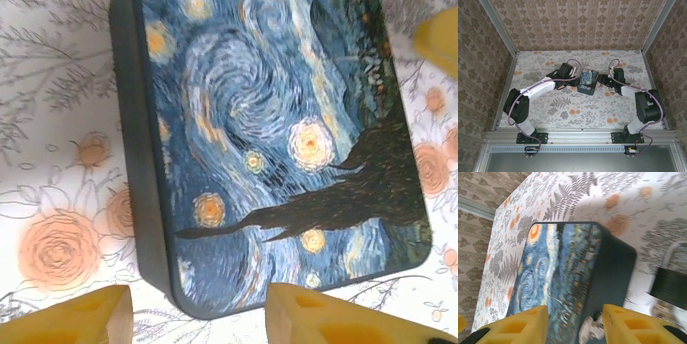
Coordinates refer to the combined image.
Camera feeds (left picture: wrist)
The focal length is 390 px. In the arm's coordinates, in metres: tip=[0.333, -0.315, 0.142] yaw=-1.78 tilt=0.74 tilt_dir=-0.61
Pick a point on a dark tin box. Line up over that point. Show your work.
Dark tin box: pixel (269, 107)
Spot straight below the gripper: (122, 271)
Error right in the picture: about 0.048 m
Error up in the picture: about 0.068 m
Picture right, in the arm's axes = (cos(yaw), sin(yaw)) = (cos(-1.78), sin(-1.78)) = (-0.208, -0.978)
Picture up, in the arm's axes = (-sin(yaw), cos(yaw)) = (0.978, -0.208)
Move = error right * picture right + error up * picture up = 0.048 * (-0.208, -0.978) + 0.068 * (0.978, -0.208) = (0.057, -0.061) m
New position = tip + move = (0.333, -0.315) + (0.057, -0.061) = (0.390, -0.376) m
Length of the move = sqrt(0.057^2 + (-0.061)^2) = 0.083 m
Lined up before the move (within 0.02 m)? 0.083 >= 0.02, so no
